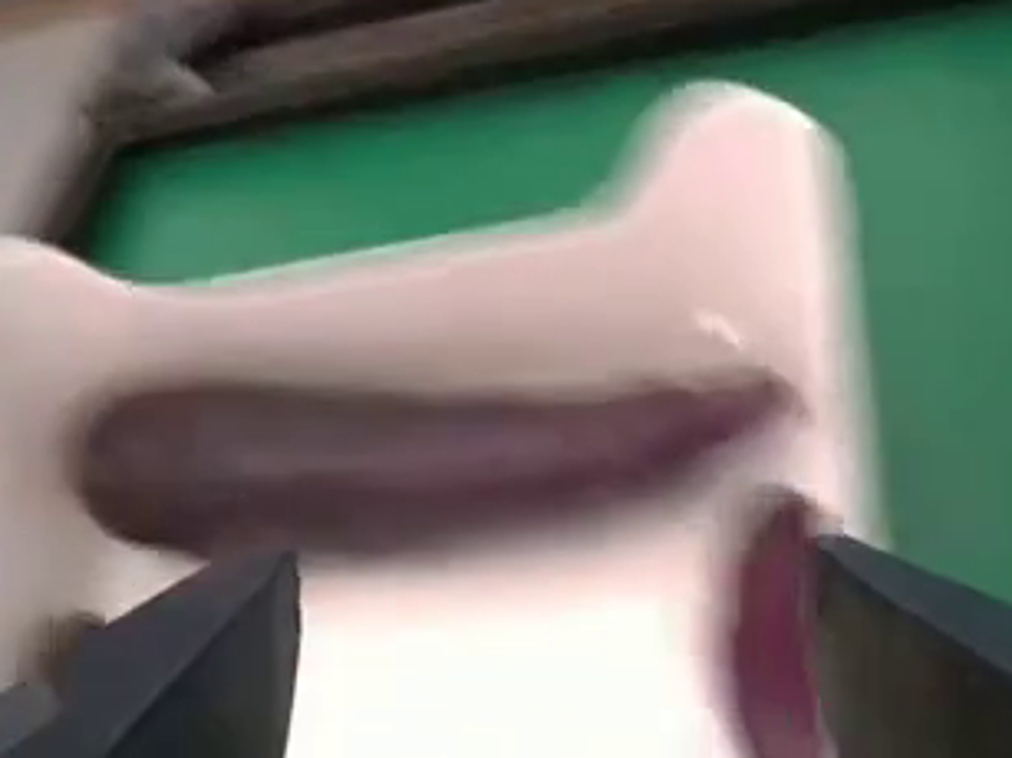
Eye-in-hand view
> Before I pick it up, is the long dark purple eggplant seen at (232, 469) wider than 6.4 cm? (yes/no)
No.
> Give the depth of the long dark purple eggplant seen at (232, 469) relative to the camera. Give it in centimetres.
24.0
